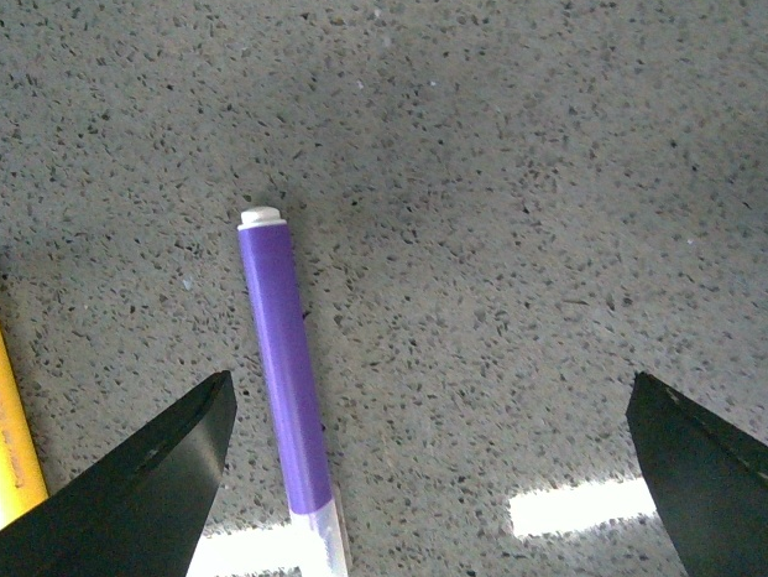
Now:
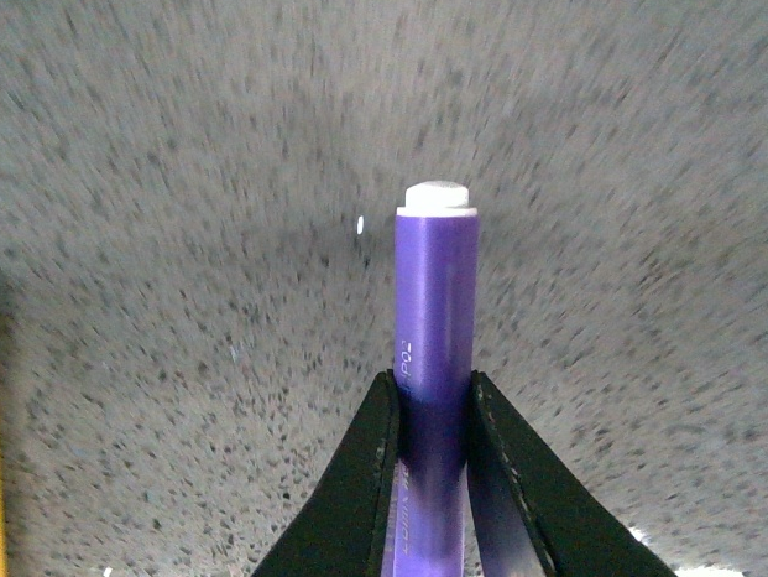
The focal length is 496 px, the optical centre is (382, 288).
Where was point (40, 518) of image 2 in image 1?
[59, 430]
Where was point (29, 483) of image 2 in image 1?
[45, 405]
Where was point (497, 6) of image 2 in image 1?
out of view
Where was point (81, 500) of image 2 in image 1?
[87, 414]
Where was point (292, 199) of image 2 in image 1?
[213, 150]
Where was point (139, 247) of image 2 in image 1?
[94, 206]
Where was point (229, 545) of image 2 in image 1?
hidden
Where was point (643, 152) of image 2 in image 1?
[511, 66]
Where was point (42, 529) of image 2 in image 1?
[62, 438]
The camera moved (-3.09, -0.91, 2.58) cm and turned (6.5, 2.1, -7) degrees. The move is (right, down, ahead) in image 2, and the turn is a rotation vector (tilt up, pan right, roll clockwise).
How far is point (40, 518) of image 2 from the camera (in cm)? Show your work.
Same point in image 1: (59, 430)
Lens distortion: small
With the camera's turn undone = (59, 430) rotated by (-6.5, -2.1, 7) degrees = (1, 453)
Disparity in y = 453 − 518 = -65 px
Pixels from centre = 453 − 288 = 165 px
Depth = (focal length × move down − pixels from centre × move ahead) / disparity = (496 × (-0.91) − 165 × 2.58) / (-65) = (-451.36 − 425.7) / (-65) = -877.06 / (-65) = 13.5 cm
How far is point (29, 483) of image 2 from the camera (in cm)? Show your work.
Same point in image 1: (45, 405)
Lens distortion: small
With the camera's turn undone = (45, 405) rotated by (-6.5, -2.1, 7) degrees = (-9, 424)
Disparity in y = 424 − 483 = -59 px
Pixels from centre = 424 − 288 = 136 px
Depth = (focal length × move down − pixels from centre × move ahead) / disparity = (496 × (-0.91) − 136 × 2.58) / (-59) = (-451.36 − 350.88) / (-59) = -802.24 / (-59) = 13.6 cm
